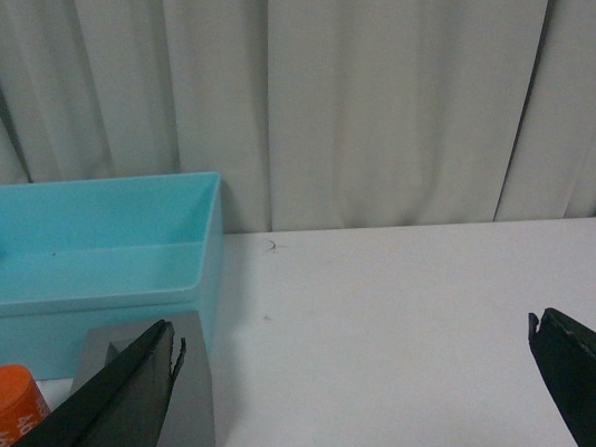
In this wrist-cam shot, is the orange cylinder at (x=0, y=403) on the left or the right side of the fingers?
left
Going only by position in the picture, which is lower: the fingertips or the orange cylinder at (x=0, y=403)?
the orange cylinder at (x=0, y=403)
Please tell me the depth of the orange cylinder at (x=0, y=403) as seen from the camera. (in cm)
29.4
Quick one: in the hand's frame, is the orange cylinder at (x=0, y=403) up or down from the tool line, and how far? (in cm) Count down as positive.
18.2
